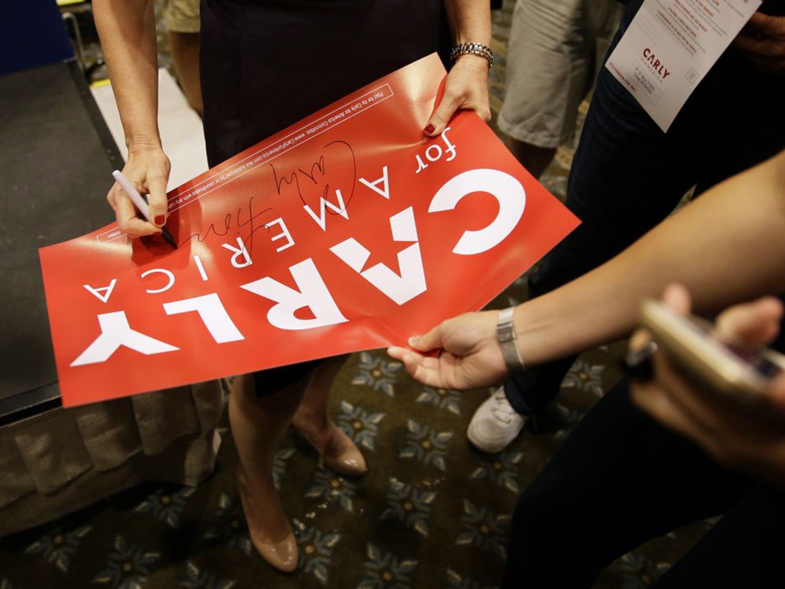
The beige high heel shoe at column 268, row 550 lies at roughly 1635mm from the camera.
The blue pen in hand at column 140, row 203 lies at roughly 1115mm from the camera.
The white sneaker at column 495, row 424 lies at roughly 1821mm from the camera.
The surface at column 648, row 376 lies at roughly 805mm from the camera.
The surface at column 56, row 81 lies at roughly 1971mm from the camera.
